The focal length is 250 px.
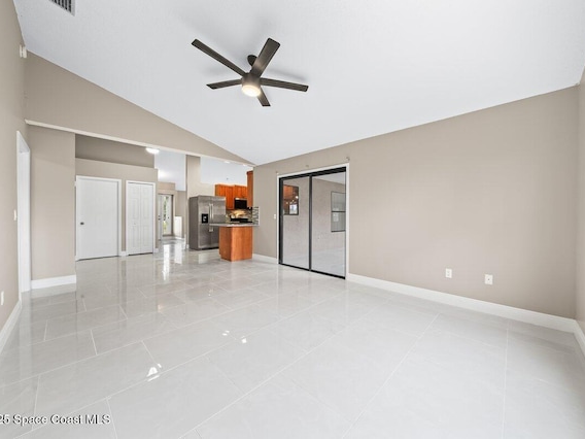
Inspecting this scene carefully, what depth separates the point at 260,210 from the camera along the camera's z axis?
656 cm

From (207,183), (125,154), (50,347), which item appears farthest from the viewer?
(207,183)

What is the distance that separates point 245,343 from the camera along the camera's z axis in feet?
7.50

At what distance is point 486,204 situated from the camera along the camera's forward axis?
297 centimetres

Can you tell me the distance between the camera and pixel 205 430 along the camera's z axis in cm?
137

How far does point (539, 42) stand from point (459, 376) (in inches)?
114

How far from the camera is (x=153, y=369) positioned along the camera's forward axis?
6.26 ft

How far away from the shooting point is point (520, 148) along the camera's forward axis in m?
2.75

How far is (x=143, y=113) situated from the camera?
464 cm

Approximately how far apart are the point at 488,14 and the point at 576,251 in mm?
2434

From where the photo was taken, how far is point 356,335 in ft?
8.00

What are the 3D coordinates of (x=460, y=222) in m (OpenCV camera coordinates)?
(2.22, 0.03, 3.17)

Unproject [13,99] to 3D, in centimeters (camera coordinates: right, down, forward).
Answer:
(-317, -137, 293)

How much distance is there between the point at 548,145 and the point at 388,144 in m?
1.87

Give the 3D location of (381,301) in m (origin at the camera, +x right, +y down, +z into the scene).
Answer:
(1.26, 1.15, 3.42)

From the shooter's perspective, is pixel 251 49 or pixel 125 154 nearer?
pixel 251 49

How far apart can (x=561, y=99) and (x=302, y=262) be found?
492 centimetres

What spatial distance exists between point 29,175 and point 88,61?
6.50 ft

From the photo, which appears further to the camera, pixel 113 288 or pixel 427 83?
pixel 113 288

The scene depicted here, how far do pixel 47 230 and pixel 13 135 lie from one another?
1929 millimetres

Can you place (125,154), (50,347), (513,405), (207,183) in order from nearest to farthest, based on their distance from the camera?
1. (513,405)
2. (50,347)
3. (125,154)
4. (207,183)

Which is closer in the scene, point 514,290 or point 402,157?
point 514,290

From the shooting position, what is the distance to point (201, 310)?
3.07 meters
